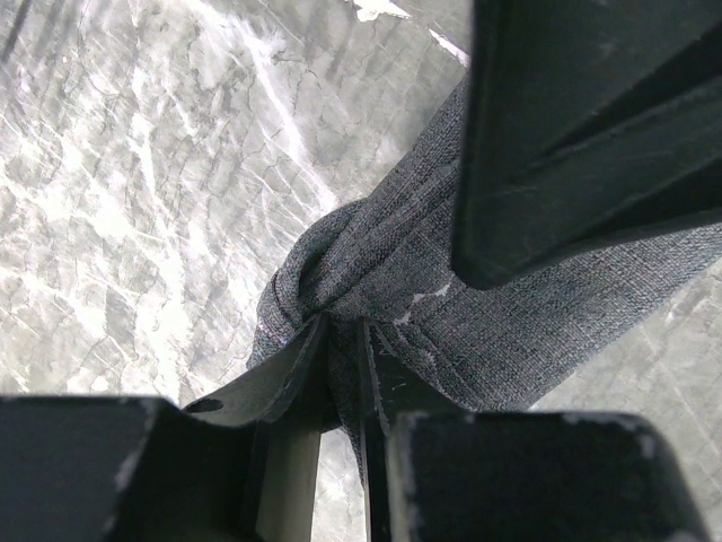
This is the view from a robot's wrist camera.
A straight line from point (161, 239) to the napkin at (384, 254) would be 9 centimetres long.
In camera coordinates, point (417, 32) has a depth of 14 centimetres.
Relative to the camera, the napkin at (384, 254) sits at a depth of 14 centimetres.
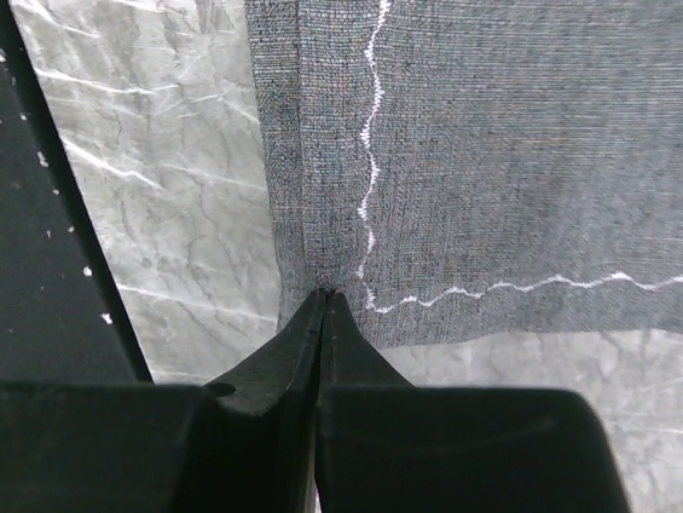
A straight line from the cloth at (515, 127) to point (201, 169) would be 10 centimetres long.
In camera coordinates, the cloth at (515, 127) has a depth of 15 centimetres.
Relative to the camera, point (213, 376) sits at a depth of 19 centimetres.
